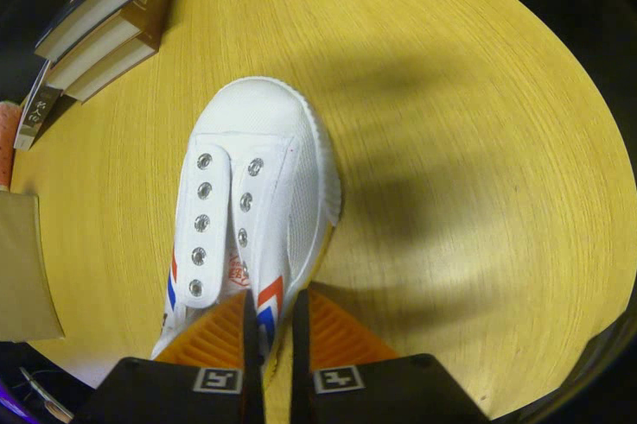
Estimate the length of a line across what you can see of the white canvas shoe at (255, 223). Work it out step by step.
True span: about 8.2 cm
Endpoints: (176, 211), (329, 235)
Span in the image = sqrt((329 - 176)^2 + (235 - 211)^2) = 155 px
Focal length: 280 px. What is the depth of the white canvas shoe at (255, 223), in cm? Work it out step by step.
Depth = focal length * true span / span in the image = 280 * 8.2 / 155 = 14.8 cm
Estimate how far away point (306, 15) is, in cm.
21.1
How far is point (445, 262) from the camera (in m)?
0.135
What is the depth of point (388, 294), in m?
0.144
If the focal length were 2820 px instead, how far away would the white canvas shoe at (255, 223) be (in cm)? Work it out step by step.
Depth = focal length * true span / span in the image = 2820 * 8.2 / 155 = 149.2 cm
